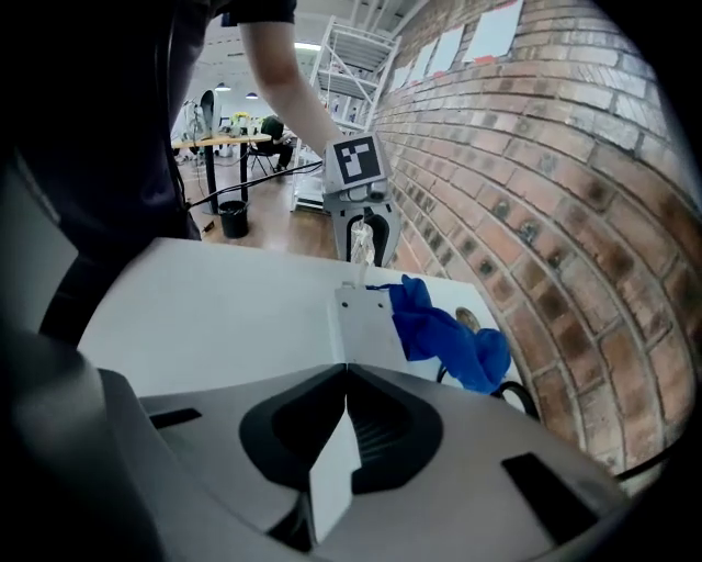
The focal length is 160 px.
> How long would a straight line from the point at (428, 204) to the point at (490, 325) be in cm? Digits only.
41.9
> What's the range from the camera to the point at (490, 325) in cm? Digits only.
24.2
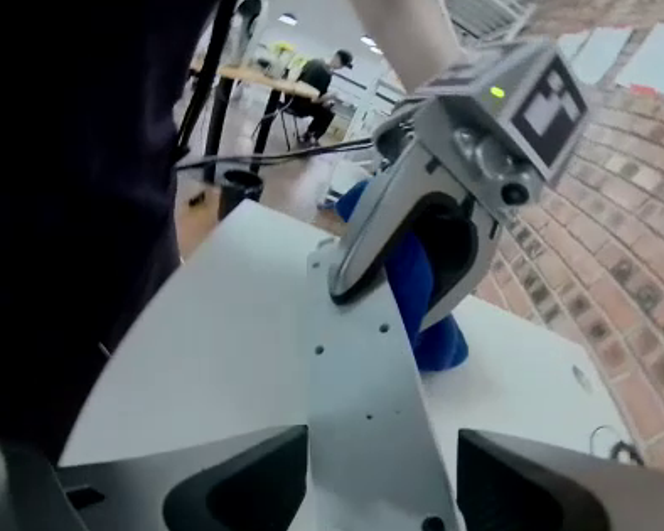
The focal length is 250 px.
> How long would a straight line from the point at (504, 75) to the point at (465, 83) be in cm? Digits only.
2.0
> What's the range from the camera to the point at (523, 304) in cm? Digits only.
51.9
